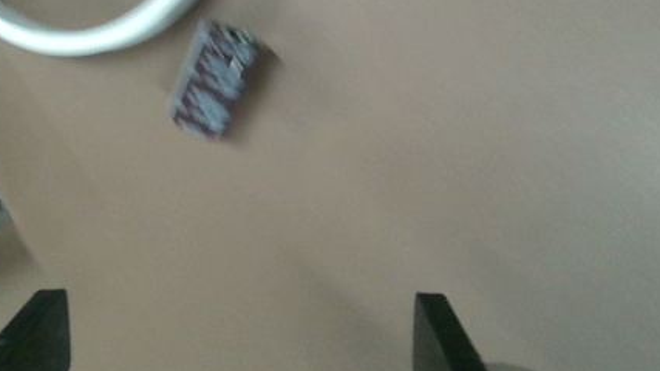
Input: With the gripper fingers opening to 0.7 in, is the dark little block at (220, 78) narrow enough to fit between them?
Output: No.
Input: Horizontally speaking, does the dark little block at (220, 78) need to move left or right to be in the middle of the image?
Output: right
